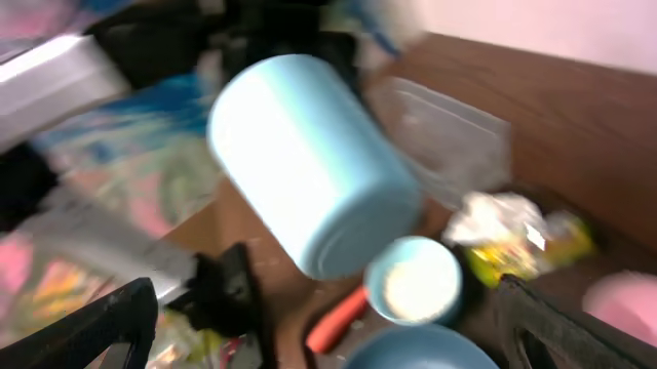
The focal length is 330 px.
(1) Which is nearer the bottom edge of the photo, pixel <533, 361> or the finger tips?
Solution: pixel <533, 361>
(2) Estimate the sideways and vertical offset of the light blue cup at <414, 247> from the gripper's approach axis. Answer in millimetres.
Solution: right by 121 mm, down by 204 mm
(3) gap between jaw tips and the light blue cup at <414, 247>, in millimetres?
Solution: 393 mm
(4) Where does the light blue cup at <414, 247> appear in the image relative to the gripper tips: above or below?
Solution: above
